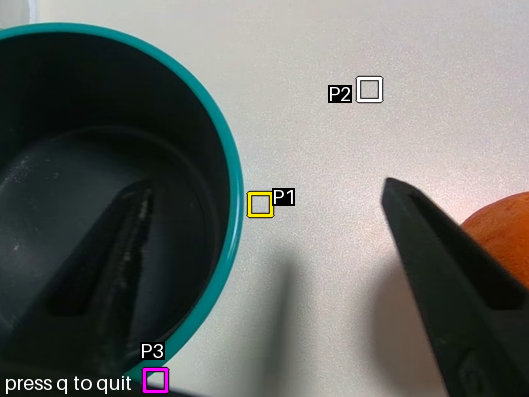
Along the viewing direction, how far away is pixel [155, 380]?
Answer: 15.4 centimetres
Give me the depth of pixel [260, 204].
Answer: 17.7 centimetres
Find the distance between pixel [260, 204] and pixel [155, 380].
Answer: 8.0 centimetres
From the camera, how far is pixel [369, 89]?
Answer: 19.7 centimetres
